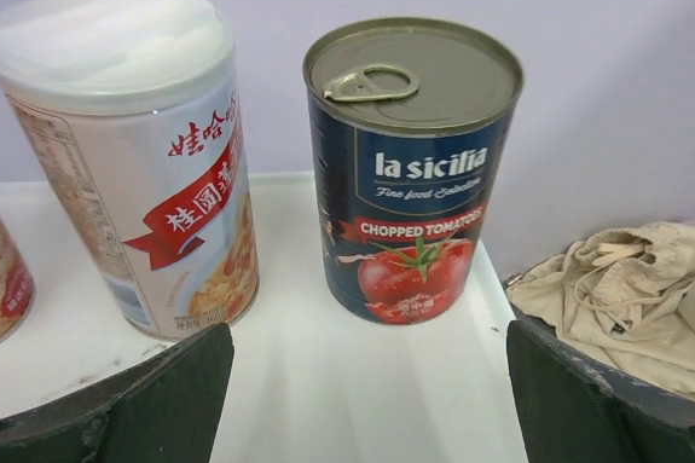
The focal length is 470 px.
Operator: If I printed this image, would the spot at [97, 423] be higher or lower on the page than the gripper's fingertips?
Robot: lower
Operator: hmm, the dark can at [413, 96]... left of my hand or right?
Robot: right
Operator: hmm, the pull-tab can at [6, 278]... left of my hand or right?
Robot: left
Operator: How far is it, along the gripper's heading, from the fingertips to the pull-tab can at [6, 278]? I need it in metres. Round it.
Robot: about 0.04 metres
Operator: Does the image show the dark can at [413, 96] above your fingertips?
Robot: yes
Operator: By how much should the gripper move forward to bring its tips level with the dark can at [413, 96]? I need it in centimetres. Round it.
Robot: about 6 centimetres
